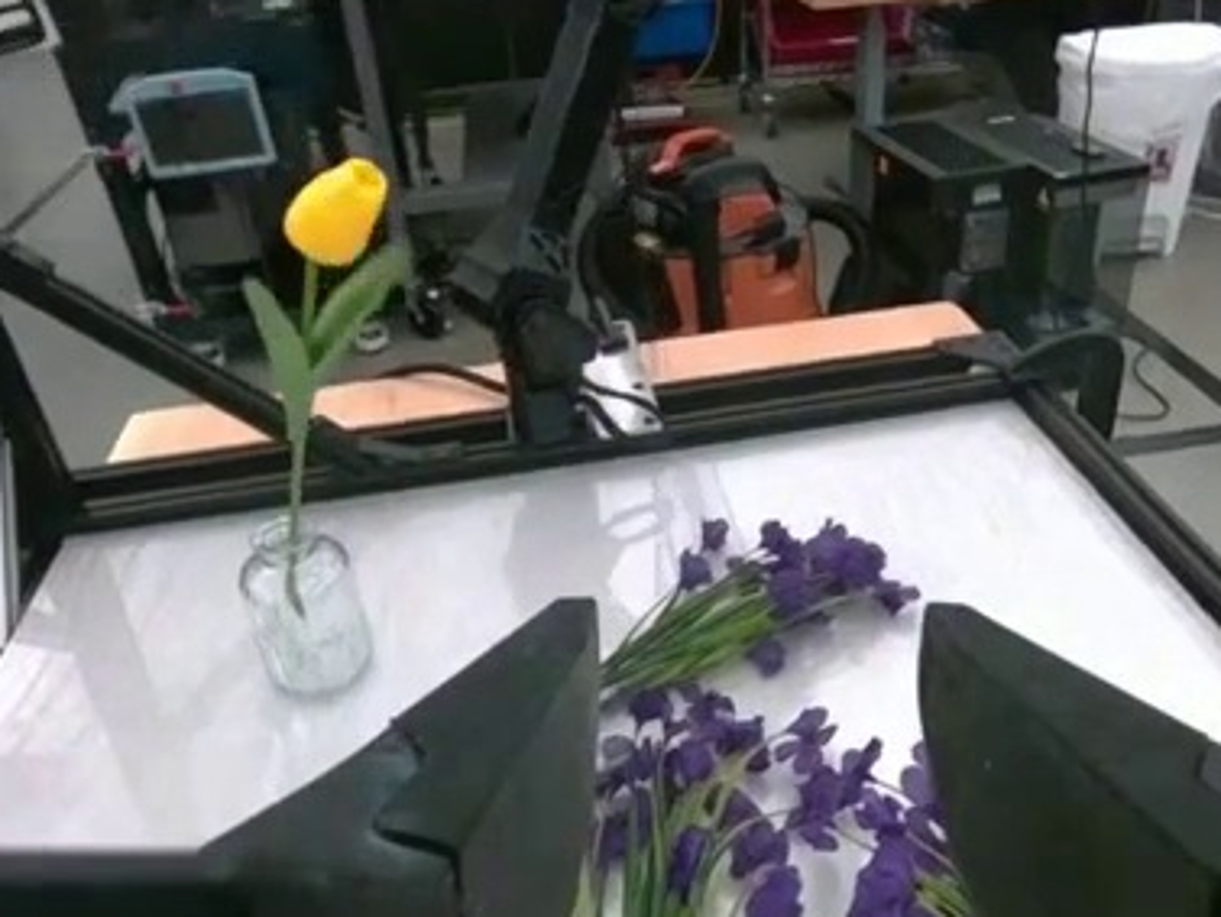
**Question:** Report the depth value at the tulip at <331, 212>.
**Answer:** Roughly 40.5 centimeters.

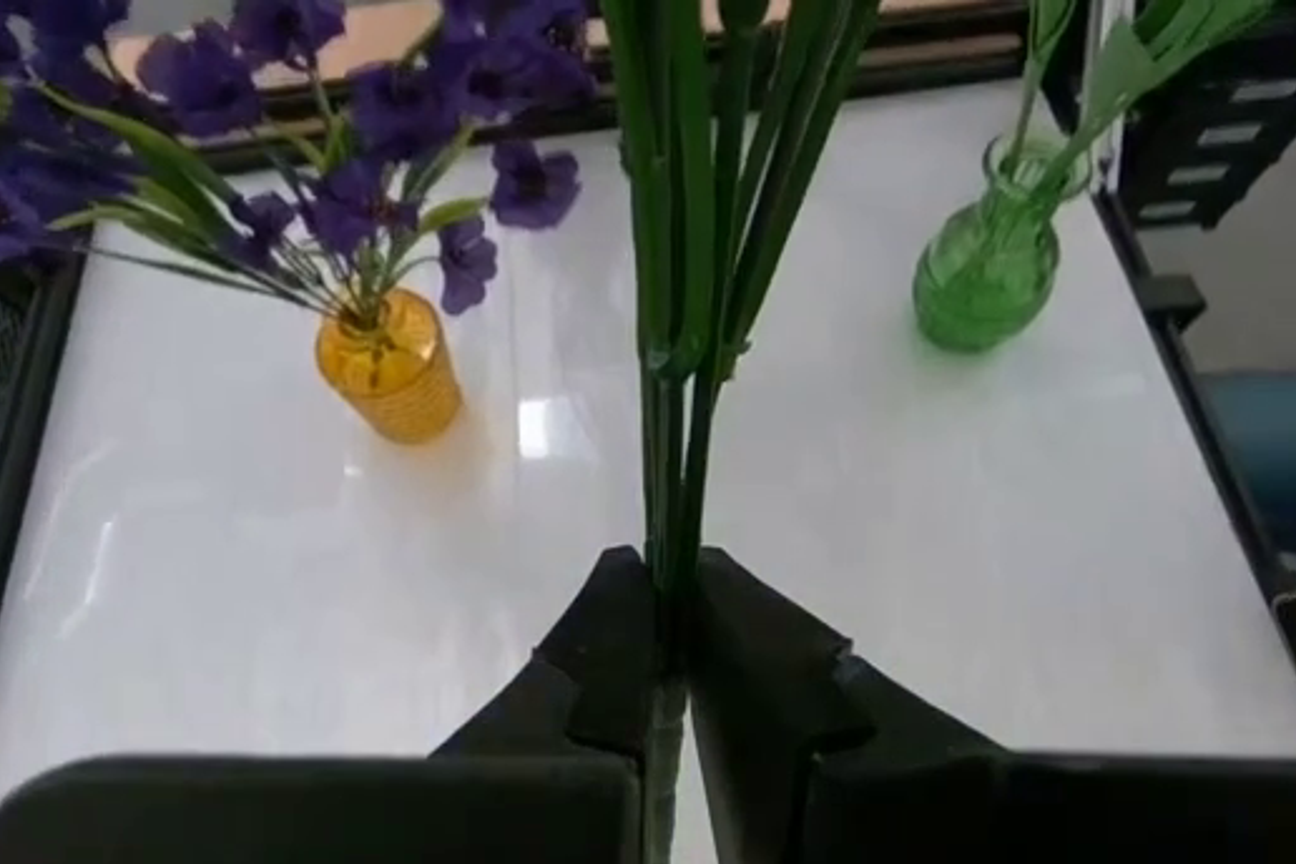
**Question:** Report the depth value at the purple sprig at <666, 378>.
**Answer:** Roughly 10.6 centimeters.

